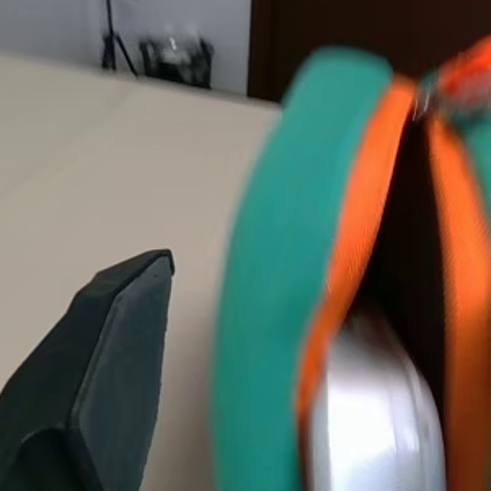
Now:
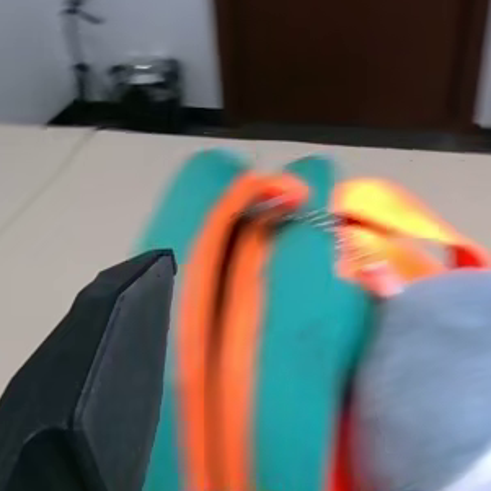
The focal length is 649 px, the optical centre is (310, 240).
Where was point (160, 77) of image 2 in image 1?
[190, 58]
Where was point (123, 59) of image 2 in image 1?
[155, 34]
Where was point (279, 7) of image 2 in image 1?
[321, 1]
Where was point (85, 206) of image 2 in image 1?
[125, 155]
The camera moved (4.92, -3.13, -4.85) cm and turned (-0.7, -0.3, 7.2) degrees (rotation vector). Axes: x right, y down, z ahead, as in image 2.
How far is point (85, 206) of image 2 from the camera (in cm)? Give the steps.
Match in image 1: (125, 155)
Lens distortion: small
With the camera's turn undone = (125, 155) rotated by (0.7, 0.3, -7.2) degrees = (119, 171)
Parallax in y = 171 - 206 = -35 px
Pixels from centre = 171 - 240 = -69 px
Depth = (focal length * move down - pixels from centre * move ahead) / parallax = (649 * (-3.13) - (-69) * (-4.85)) / (-35) = (-2031.37 - 334.65) / (-35) = -2366.02 / (-35) = 67.6 cm
